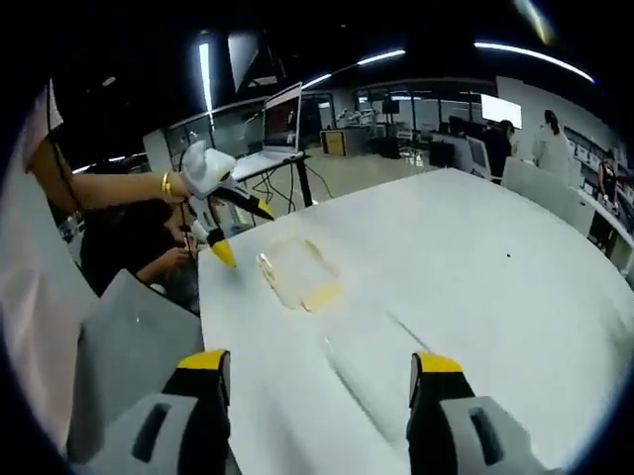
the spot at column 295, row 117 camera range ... 533 millimetres
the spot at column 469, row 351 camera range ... 197 millimetres
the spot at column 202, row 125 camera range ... 3797 millimetres
